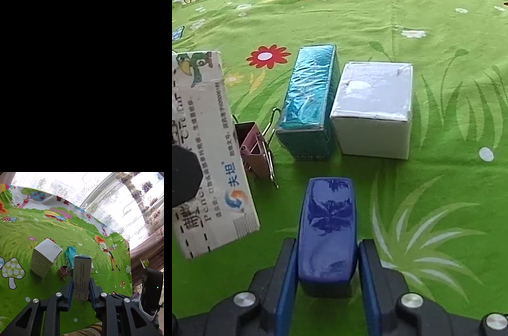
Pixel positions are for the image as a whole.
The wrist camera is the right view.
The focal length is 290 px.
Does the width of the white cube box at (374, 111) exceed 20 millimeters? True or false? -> True
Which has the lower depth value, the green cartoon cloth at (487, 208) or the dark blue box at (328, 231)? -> dark blue box
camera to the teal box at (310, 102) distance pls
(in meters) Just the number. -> 0.15
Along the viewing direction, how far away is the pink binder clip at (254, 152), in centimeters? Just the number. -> 15
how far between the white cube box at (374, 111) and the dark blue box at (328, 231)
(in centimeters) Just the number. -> 6
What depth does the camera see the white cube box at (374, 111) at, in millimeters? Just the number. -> 137
